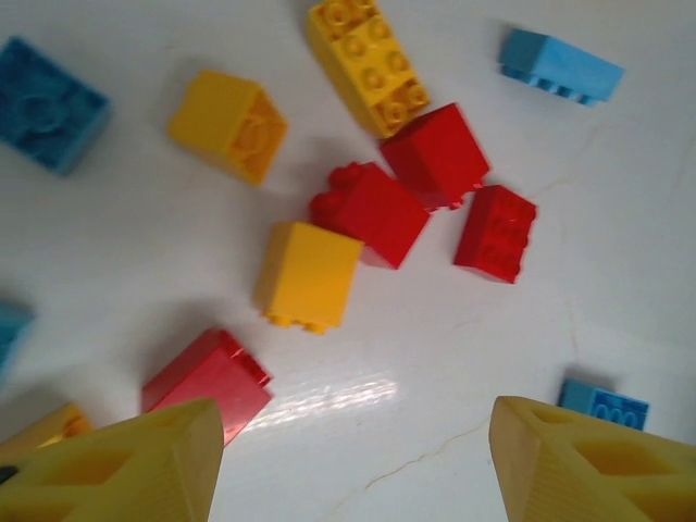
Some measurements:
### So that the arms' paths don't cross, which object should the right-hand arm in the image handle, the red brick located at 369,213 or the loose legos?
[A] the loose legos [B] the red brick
[A]

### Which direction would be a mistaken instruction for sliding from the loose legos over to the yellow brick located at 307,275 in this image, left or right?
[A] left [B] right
[B]

